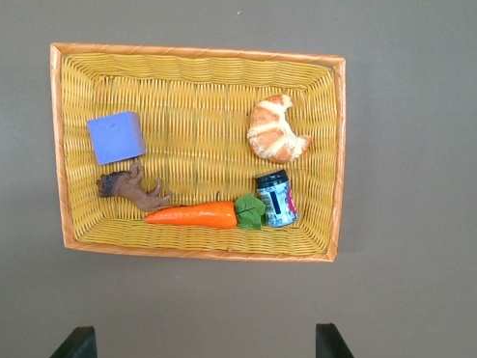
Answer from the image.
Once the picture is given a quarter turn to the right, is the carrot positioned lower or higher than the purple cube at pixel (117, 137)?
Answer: Lower.
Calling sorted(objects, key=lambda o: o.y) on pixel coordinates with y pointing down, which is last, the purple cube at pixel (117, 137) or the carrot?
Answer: The carrot.
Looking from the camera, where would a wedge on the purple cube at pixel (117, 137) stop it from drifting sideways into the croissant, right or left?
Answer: Right.
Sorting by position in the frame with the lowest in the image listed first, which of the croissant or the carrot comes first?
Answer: The carrot.
